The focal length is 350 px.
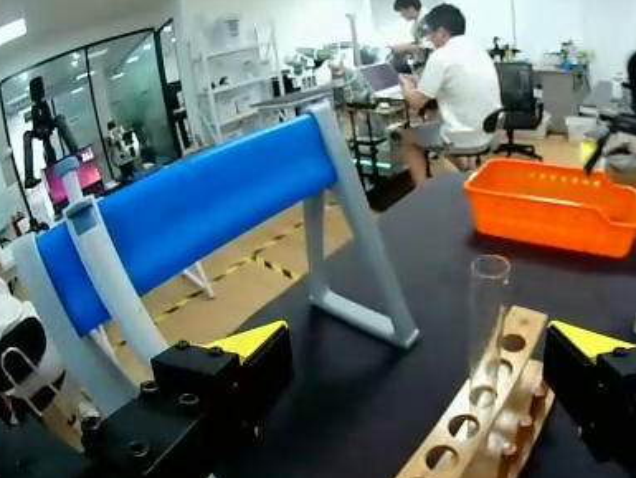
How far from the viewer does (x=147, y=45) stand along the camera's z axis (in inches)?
183.56

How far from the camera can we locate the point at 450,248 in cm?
53.2

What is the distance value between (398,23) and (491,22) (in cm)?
168.1

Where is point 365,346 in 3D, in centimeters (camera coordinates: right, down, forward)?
(5.3, 13.0, 40.9)

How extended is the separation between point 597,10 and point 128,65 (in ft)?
23.004

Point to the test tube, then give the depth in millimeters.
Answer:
(486, 313), 168 millimeters

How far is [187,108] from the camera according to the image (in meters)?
4.487

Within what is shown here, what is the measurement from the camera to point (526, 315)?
0.271 metres

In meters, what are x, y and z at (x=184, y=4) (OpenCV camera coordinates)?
(-2.035, -2.947, 3.707)

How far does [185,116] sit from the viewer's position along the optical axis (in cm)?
511.4

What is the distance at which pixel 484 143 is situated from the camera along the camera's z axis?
1777 mm

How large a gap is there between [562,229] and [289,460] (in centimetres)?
47.8

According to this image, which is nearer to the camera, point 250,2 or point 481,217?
point 481,217

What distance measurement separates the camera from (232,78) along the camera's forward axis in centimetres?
443.8

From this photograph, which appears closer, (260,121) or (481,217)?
(481,217)

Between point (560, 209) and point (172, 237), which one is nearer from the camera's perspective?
point (172, 237)

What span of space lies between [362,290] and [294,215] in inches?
84.65

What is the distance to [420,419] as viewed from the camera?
0.305 metres
